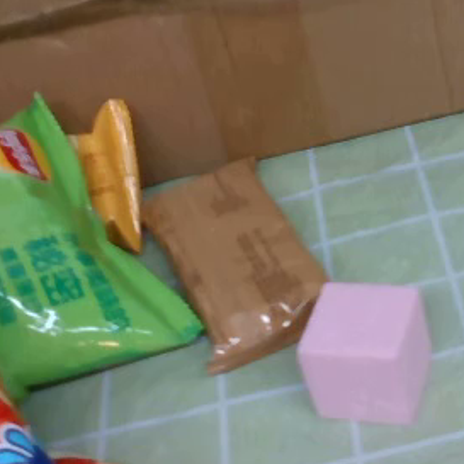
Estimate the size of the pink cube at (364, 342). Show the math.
Real size: about 5.0 cm
Endpoints: (360, 420), (368, 284)
Size in the image = sqrt((368 - 360)^2 + (420 - 284)^2) = 136 px
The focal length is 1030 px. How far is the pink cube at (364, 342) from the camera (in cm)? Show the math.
Depth = focal length * real size / size in the image = 1030 * 5.0 / 136 = 37.9 cm
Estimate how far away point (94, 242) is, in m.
0.439
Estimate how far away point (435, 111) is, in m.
0.509
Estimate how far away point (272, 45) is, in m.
0.477
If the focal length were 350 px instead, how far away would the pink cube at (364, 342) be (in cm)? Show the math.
Depth = focal length * real size / size in the image = 350 * 5.0 / 136 = 12.9 cm
